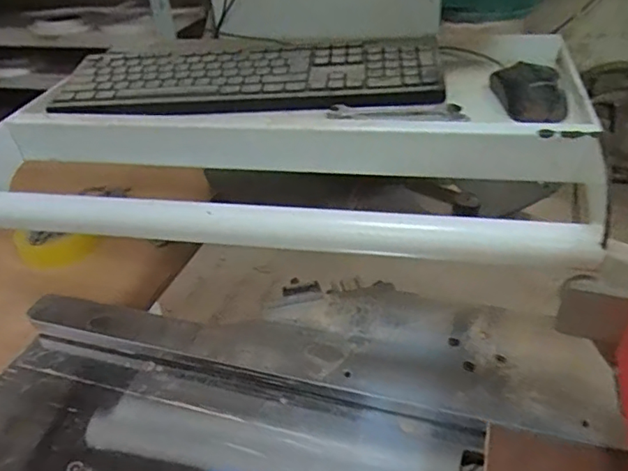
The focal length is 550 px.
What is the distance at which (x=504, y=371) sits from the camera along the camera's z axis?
0.570 meters

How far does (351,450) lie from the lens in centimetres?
54.7

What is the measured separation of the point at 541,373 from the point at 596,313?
149 mm

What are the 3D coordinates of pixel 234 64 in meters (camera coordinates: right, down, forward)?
(-0.089, -0.193, 0.614)

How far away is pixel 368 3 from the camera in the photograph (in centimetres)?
69.4

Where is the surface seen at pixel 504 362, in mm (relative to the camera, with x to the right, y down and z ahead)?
(202, 135, 580)

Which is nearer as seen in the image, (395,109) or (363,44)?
(395,109)

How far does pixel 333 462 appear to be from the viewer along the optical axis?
544mm

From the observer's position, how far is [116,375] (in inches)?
25.00

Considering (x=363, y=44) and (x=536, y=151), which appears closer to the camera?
(x=536, y=151)

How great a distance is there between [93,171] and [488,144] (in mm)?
500

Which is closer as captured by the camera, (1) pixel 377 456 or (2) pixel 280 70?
(1) pixel 377 456

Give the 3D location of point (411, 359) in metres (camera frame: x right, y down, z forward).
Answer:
(0.105, 0.135, 0.591)

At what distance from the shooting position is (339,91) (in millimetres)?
557

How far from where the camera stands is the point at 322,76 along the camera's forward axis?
585 millimetres

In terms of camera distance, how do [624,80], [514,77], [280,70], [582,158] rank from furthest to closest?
[624,80]
[280,70]
[514,77]
[582,158]

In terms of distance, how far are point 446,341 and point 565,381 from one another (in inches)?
4.87

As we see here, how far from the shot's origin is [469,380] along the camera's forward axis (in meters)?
0.565

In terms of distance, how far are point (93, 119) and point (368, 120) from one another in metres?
0.330

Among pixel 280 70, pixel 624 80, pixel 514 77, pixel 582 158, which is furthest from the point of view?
pixel 624 80

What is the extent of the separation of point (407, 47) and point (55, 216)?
422 millimetres

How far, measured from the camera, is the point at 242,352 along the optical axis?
0.614 m
